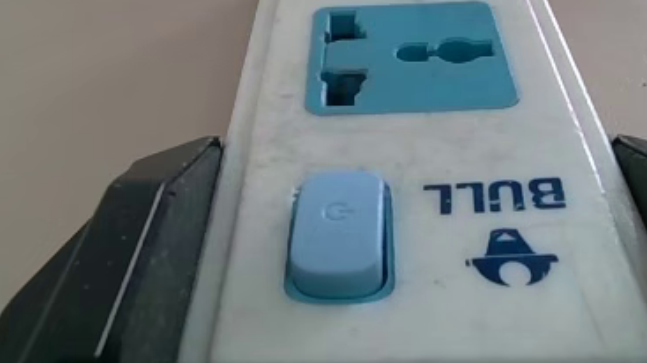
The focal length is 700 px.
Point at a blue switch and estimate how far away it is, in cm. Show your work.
Position in the image: (341, 212)
Endpoints: (290, 237), (390, 237)
Size in the image = 390 − 290 = 100 px
Real size ≈ 1.2 cm
Depth = focal length × real size ÷ size in the image = 700 × 1.2 ÷ 100 = 8.4 cm
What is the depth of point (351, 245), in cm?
7.8
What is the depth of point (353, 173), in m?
0.088
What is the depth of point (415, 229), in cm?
8.4
